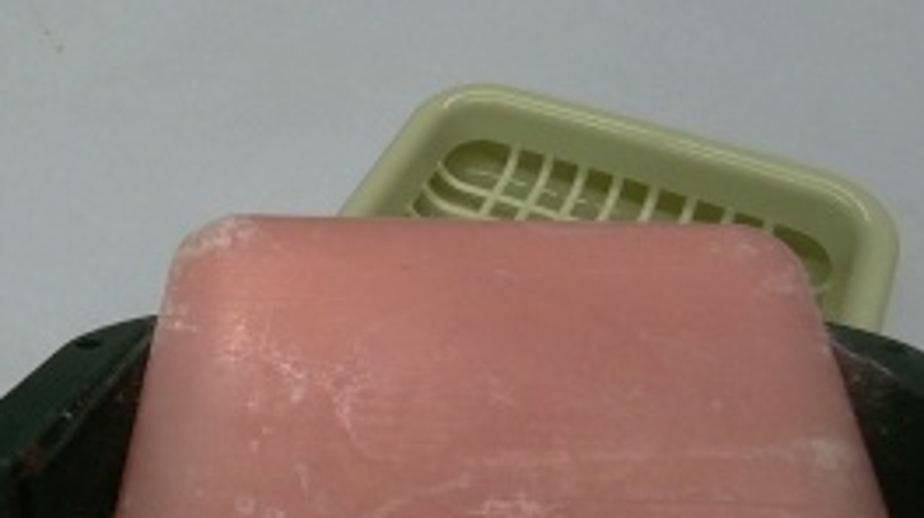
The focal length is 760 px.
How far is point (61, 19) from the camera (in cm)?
30.2
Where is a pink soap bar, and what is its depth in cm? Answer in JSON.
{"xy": [502, 481], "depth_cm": 7.1}
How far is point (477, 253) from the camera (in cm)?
8.6
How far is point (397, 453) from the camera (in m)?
0.072
